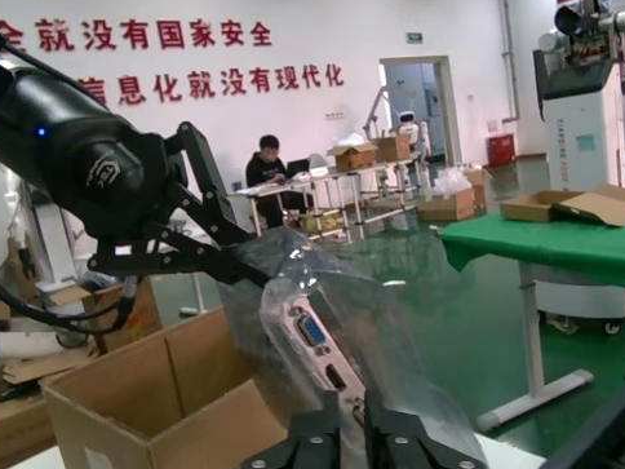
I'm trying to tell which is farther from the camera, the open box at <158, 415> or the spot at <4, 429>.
The spot at <4, 429>
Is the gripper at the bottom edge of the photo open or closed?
Nearly closed
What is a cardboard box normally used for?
Packing, storing or shipping things
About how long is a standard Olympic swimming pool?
50 metres
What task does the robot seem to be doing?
It seems to be handling a bagged computer part over a cardboard box.
